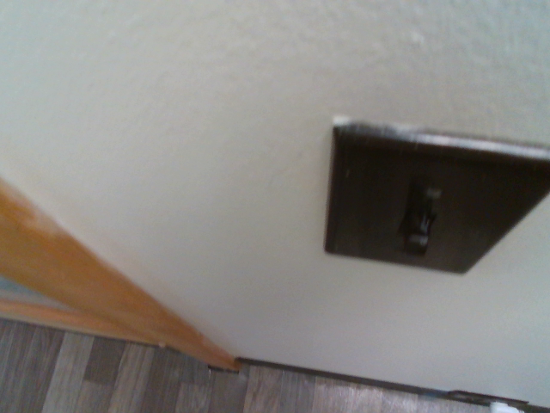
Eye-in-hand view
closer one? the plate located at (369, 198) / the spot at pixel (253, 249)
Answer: plate located at (369, 198)
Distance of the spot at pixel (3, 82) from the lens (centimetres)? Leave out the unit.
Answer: 14.7
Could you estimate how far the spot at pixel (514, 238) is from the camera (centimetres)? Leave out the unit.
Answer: 19.2
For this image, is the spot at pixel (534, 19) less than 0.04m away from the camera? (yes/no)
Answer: no
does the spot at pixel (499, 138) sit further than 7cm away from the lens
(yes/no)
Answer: yes
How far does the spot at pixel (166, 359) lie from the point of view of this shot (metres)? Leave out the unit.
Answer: 1.236
